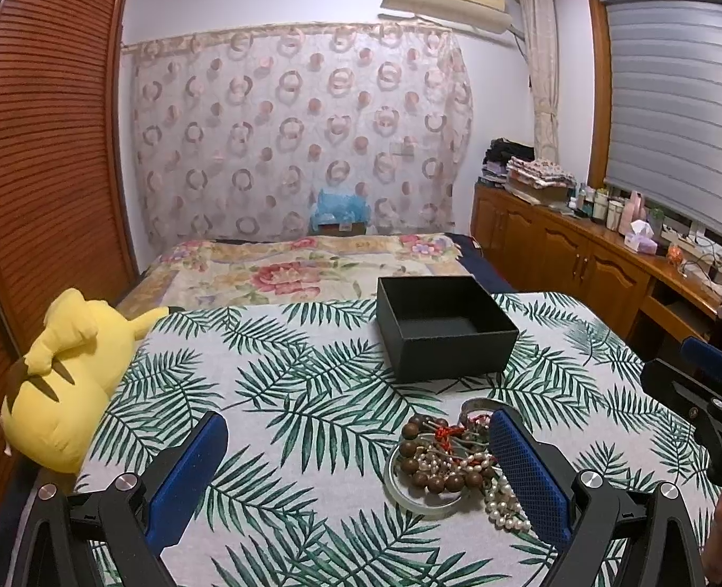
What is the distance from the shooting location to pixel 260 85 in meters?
1.679

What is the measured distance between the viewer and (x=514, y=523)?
0.580ft

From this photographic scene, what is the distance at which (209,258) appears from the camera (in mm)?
1298

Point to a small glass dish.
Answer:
(420, 498)

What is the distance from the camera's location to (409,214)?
2200 mm

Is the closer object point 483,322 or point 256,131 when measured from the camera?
point 483,322

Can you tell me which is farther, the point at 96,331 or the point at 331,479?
the point at 96,331

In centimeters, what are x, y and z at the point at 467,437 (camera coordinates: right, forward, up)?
(9.0, 24.4, -11.9)

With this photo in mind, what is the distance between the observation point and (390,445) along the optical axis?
0.250 meters

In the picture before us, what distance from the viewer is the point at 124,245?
42.05 inches

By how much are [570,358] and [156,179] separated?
234.9 cm

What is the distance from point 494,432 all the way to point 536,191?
185.4 centimetres

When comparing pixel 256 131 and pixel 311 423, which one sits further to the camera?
pixel 256 131

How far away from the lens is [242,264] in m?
1.296

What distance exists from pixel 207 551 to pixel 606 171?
225.9 cm

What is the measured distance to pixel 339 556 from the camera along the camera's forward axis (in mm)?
163

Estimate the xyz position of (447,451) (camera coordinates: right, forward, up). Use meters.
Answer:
(0.066, 0.222, -0.119)

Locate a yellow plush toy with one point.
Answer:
[64, 379]

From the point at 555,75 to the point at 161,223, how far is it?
2.873 meters
